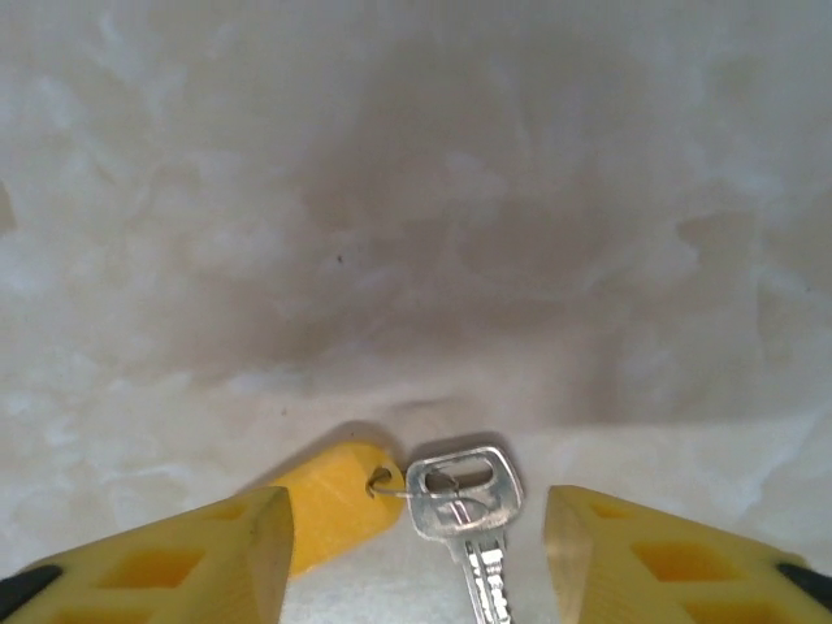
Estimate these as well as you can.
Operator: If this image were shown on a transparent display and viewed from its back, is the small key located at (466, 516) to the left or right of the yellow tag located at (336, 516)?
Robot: left
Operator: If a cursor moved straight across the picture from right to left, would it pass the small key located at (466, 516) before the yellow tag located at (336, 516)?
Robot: yes
